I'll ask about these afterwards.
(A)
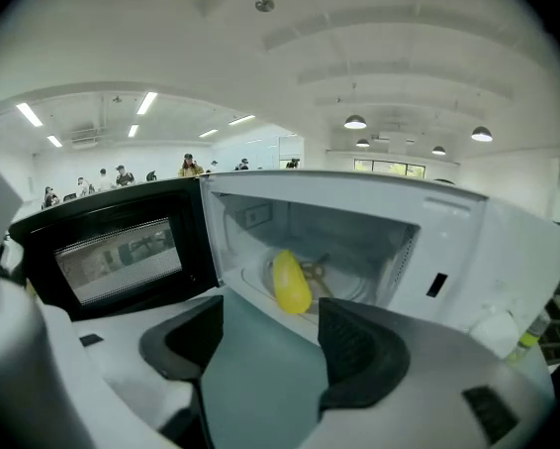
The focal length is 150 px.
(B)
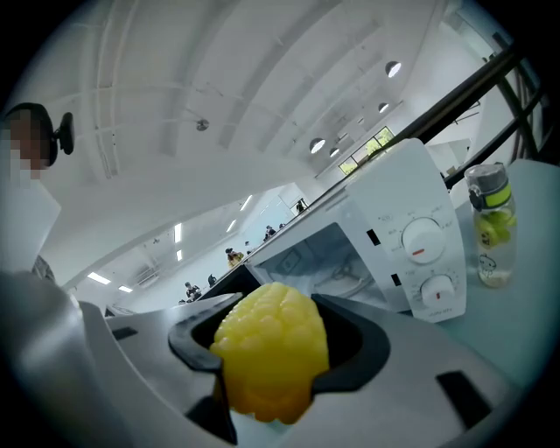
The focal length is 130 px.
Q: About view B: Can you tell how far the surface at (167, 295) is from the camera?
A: 368.7 centimeters
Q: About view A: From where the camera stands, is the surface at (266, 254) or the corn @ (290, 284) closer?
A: The corn @ (290, 284)
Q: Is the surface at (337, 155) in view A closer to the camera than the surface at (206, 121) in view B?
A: No
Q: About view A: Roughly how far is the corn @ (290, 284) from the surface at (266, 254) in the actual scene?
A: 17.2 centimeters
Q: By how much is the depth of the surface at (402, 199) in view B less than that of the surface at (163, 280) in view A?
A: 13.6 centimeters
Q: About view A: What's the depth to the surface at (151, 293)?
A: 20.7 centimeters
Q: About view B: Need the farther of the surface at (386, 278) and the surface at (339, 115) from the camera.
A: The surface at (339, 115)
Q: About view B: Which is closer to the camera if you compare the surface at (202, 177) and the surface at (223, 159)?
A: The surface at (202, 177)
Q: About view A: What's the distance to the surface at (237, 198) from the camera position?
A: 29.9 centimeters
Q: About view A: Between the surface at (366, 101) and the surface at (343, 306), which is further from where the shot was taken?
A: The surface at (366, 101)
